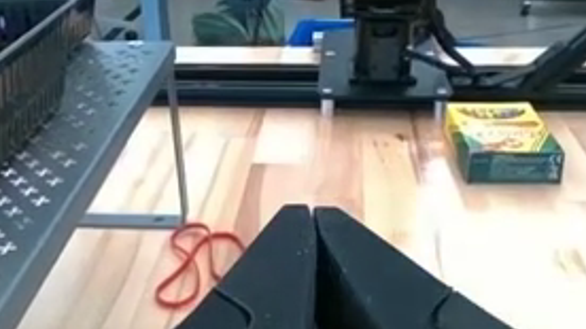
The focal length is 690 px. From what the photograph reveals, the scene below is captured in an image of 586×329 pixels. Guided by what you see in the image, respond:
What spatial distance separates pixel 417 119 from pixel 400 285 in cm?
58.7

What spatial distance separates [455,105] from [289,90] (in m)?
0.16

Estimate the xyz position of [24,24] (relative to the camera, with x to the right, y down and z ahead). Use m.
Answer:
(-0.139, -0.072, 0.344)

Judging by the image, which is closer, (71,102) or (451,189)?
(71,102)

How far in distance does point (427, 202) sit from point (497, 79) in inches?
8.06

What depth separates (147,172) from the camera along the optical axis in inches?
22.28

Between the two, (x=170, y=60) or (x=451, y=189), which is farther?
(x=451, y=189)

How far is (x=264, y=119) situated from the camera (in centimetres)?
65.9

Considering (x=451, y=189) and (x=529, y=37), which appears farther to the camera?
(x=529, y=37)

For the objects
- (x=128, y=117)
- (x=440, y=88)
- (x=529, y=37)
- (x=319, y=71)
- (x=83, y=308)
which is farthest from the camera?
(x=529, y=37)

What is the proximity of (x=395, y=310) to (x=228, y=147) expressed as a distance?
543mm

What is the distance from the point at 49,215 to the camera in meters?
0.26

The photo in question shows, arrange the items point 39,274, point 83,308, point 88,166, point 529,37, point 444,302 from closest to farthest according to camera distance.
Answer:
point 444,302 → point 39,274 → point 88,166 → point 83,308 → point 529,37

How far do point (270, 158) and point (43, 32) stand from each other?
0.31 metres

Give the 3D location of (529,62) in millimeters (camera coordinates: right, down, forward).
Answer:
(244, -107, 723)

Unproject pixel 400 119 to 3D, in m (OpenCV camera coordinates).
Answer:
(0.100, -0.043, 0.653)

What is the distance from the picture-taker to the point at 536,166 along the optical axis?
1.767 feet

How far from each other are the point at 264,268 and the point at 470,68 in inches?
24.95

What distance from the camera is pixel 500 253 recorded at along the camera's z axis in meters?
0.46

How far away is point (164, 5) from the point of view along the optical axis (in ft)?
7.21

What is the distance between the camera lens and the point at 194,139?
2.045ft

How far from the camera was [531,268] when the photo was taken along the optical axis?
450 millimetres

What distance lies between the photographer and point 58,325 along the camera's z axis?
0.40m
